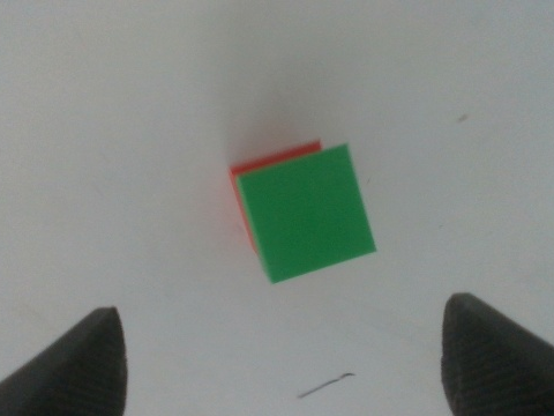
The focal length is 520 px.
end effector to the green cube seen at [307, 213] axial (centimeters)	10.9
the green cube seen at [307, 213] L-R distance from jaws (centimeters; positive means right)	1.1
